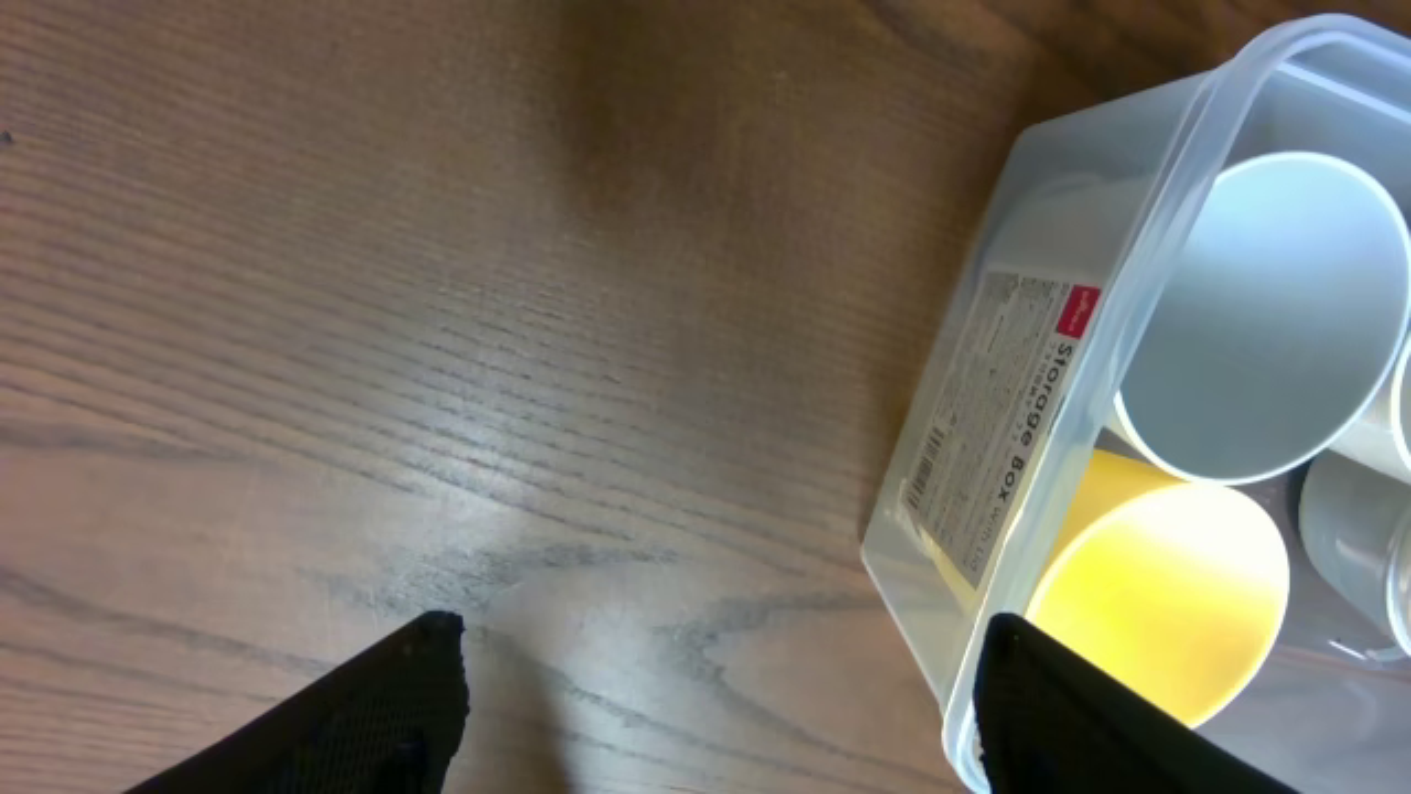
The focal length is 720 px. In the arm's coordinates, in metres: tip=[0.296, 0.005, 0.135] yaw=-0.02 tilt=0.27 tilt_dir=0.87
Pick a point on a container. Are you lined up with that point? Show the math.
Container: at (1310, 91)
Spot straight below the gripper: (633, 391)
Error right in the image ~ 0.142 m
Error up in the image ~ 0.084 m
Image right, in the arm's axes = (cos(yaw), sin(yaw)) = (cos(-0.02), sin(-0.02)) = (1.000, -0.020)
Image up, in the arm's axes = (-sin(yaw), cos(yaw)) = (0.020, 1.000)
Move = error right * image right + error up * image up = 0.142 * (1.000, -0.020) + 0.084 * (0.020, 1.000) = (0.144, 0.081) m
New position = tip + move = (0.296, 0.005) + (0.144, 0.081) = (0.440, 0.086) m
Length of the move = sqrt(0.144**2 + 0.081**2) = 0.165 m
Lined up (within 0.02 m)? 0.165 >= 0.02, so no
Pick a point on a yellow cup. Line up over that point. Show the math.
Yellow cup: at (1162, 585)
Spot straight below the gripper: (633, 391)
Error right in the image ~ 0.146 m
Error up in the image ~ -0.045 m
Image right, in the arm's axes = (cos(yaw), sin(yaw)) = (cos(-0.02), sin(-0.02)) = (1.000, -0.020)
Image up, in the arm's axes = (-sin(yaw), cos(yaw)) = (0.020, 1.000)
Move = error right * image right + error up * image up = 0.146 * (1.000, -0.020) + (-0.045) * (0.020, 1.000) = (0.145, -0.048) m
New position = tip + move = (0.296, 0.005) + (0.145, -0.048) = (0.441, -0.043) m
Length of the move = sqrt(0.145**2 + (-0.048)**2) = 0.153 m
Lined up before moving (within 0.02 m)? 0.153 >= 0.02, so no
